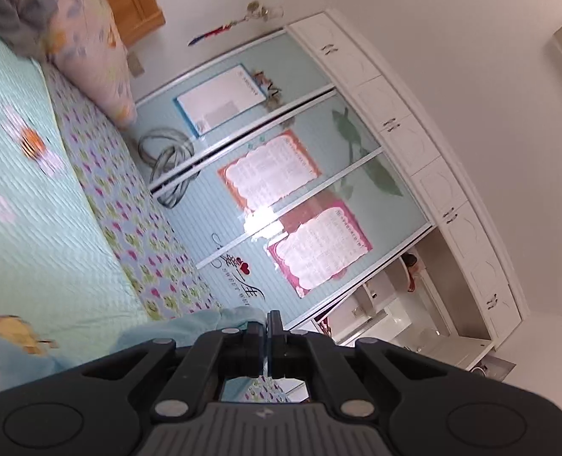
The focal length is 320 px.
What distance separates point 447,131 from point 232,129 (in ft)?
5.712

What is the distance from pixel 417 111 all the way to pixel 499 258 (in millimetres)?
1443

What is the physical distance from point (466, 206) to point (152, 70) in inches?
106.18

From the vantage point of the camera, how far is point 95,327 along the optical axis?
0.351 metres

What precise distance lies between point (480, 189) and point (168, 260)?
96.77 inches

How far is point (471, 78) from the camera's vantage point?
176.7 centimetres

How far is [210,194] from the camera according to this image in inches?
87.66

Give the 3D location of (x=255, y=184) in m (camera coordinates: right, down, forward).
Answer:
(-0.182, -0.313, 2.257)

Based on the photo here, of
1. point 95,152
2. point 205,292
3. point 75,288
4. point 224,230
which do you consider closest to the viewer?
point 75,288

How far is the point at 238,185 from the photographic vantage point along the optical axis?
7.376ft

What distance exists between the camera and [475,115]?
1.937m

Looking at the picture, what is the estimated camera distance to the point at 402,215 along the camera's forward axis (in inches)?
89.84

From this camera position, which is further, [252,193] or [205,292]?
[252,193]

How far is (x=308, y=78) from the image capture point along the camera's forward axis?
237.1cm

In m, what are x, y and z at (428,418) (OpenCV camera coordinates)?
(0.029, 0.037, 0.049)

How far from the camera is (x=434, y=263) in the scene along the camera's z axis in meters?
2.615

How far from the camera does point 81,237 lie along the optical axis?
0.456 metres

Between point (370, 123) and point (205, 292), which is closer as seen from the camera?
point (205, 292)

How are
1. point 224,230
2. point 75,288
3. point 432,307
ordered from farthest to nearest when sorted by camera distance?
point 432,307 > point 224,230 > point 75,288

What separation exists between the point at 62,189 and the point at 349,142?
7.130 feet

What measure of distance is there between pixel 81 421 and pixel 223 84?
2.583 m

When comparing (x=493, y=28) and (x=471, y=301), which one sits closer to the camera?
(x=493, y=28)

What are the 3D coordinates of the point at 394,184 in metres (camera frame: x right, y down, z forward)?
(0.867, -0.335, 2.308)
